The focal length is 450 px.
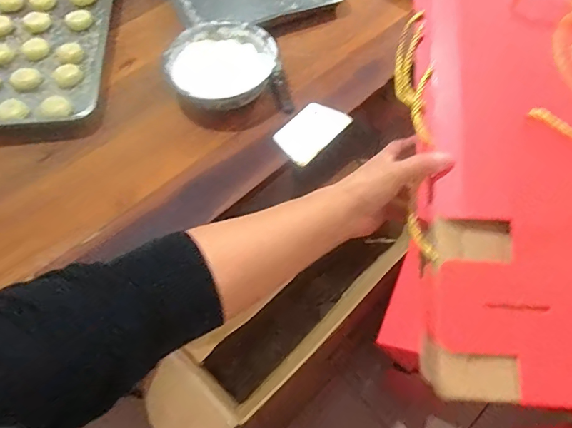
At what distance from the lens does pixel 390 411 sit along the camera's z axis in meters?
1.213

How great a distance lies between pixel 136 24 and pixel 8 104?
340 millimetres

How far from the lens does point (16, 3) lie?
1221mm

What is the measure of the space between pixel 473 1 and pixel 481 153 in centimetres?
16.5

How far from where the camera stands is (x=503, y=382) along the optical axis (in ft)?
1.130

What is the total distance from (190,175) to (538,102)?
631 mm

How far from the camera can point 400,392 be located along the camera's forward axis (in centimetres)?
122.2

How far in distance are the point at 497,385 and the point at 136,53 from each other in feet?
3.327

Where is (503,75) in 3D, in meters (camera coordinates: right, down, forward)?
(0.210, -0.133, 0.396)

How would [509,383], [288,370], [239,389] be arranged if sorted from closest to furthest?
[509,383] < [288,370] < [239,389]

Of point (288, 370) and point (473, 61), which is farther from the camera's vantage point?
point (288, 370)

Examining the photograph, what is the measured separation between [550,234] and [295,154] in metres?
0.564

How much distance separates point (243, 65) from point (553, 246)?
744mm

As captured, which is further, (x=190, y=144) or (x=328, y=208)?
(x=190, y=144)

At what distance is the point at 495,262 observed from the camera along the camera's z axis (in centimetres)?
36.1

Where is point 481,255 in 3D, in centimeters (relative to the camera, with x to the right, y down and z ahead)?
(16.9, 3.5, 36.9)

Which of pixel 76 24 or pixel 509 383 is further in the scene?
pixel 76 24

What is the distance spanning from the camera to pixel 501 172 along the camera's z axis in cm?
37.7

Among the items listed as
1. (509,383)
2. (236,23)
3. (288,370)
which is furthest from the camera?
(236,23)

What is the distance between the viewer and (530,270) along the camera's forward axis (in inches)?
13.94

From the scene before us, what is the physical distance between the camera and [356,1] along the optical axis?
1090mm

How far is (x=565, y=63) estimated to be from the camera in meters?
0.394

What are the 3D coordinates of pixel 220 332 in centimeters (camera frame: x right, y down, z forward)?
(-12.3, 23.1, 93.7)
